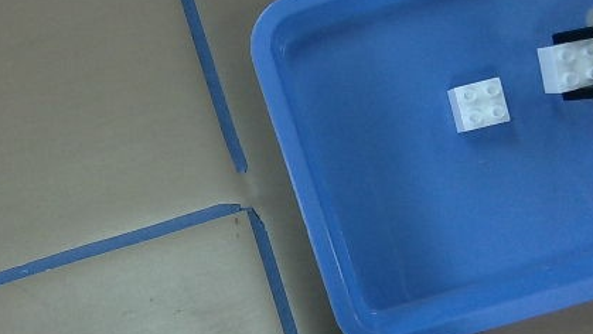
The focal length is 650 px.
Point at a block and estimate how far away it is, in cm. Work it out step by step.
Location: (476, 104)
Opposite edges: (453, 111), (504, 98)
Span in pixels = sqrt((504 - 453)^2 + (111 - 98)^2) = 53 px
Real span ≈ 3.6 cm
Depth = focal length * real span / span in pixels = 650 * 3.6 / 53 = 44.2 cm
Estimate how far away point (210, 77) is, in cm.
50.6
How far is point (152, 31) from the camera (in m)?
0.511
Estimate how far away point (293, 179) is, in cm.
47.1
